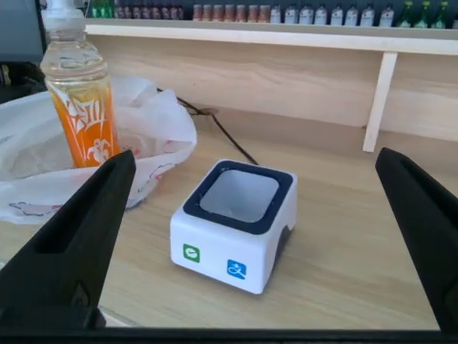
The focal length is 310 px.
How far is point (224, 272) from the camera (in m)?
0.284
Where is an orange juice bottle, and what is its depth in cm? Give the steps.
Pixel: (74, 66)
Endpoints: (49, 91), (107, 70)
Span in the image = sqrt((107 - 49)^2 + (91 - 70)^2) = 62 px
Real span: about 6.6 cm
Distance from the camera = focal length * real span / span in the image = 310 * 6.6 / 62 = 33.0 cm
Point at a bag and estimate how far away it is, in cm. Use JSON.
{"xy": [4, 173], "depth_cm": 45.7}
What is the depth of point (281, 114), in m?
0.675
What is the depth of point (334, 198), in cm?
41.3
